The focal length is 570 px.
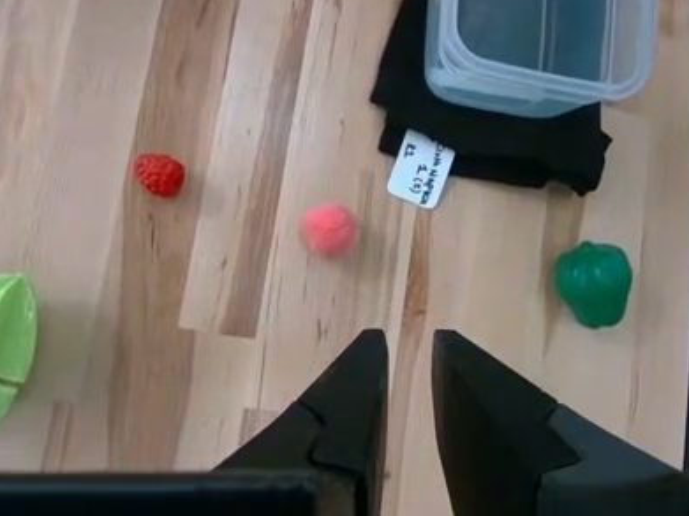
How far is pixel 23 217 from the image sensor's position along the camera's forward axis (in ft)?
1.035

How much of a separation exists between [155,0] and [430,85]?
0.571 feet

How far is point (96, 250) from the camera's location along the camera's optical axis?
0.323 metres

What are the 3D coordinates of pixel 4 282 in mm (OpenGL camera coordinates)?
(-164, -12, -280)

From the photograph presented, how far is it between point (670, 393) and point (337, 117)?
31.1 centimetres

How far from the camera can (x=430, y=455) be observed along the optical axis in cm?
35.9

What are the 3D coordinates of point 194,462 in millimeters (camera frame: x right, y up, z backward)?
(-84, -115, -325)

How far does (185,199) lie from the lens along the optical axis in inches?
13.28

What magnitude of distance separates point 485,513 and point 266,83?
1.058 feet

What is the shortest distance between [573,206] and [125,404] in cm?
31.7

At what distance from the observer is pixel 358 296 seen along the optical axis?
1.172 feet

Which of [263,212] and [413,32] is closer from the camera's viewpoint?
[263,212]

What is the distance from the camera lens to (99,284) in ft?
1.055

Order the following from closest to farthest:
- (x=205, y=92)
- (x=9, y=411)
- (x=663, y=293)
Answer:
1. (x=9, y=411)
2. (x=205, y=92)
3. (x=663, y=293)

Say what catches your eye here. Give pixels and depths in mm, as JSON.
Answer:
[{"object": "red berry", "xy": [161, 171], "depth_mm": 316}]

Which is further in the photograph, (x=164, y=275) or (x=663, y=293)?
(x=663, y=293)

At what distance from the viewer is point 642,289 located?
0.407 meters

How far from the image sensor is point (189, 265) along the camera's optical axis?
335 millimetres
